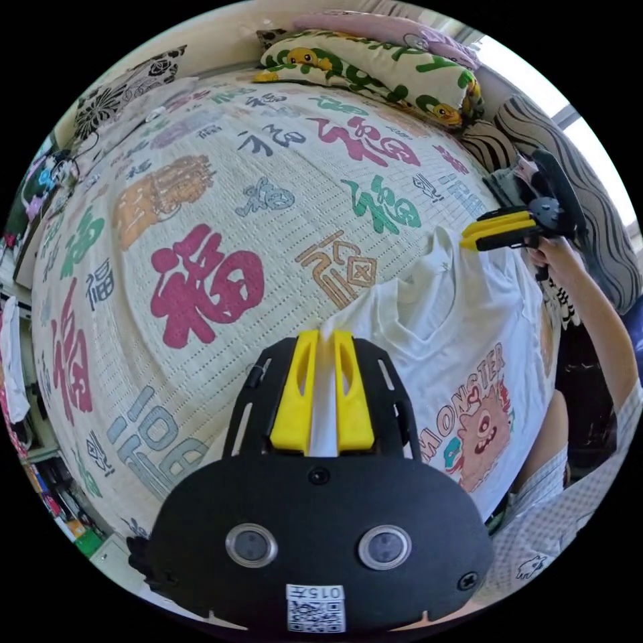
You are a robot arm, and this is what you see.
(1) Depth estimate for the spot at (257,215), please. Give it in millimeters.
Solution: 205
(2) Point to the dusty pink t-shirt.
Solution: can't see any dusty pink t-shirt
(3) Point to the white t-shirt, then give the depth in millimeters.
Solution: (461,348), 233 mm
